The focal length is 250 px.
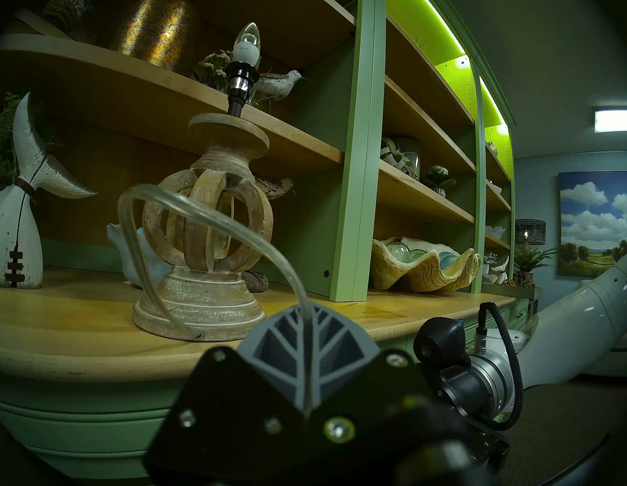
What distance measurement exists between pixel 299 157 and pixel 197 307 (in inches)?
15.76

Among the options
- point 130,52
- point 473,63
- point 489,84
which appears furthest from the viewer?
point 489,84

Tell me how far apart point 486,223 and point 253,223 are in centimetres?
202.9

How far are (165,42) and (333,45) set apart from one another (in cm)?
45.0

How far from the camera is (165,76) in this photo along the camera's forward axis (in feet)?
1.01

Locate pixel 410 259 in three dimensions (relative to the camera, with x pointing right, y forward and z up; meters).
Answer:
(0.316, 0.808, -0.055)

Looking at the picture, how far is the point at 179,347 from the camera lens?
7.42 inches

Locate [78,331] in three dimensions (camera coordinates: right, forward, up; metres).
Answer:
(-0.191, 0.169, -0.073)

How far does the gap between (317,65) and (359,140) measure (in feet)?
1.08

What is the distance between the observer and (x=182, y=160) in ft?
1.88

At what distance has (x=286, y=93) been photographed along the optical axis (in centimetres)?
59.1

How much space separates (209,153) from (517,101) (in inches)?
105.81

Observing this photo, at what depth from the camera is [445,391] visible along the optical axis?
0.17m

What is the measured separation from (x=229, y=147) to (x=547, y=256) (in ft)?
10.93

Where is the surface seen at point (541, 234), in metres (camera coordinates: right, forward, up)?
(2.524, 2.454, 0.084)

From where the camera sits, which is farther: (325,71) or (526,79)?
(526,79)

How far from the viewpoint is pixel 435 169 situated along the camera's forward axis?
1.00 meters

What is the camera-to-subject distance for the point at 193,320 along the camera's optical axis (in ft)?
0.69

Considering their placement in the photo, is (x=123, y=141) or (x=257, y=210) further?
(x=123, y=141)

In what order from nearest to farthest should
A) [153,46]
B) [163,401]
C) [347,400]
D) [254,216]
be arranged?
[347,400] < [163,401] < [254,216] < [153,46]

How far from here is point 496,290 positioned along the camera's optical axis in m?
1.10

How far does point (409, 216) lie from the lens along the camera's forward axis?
3.908 ft

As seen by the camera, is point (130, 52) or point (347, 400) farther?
point (130, 52)
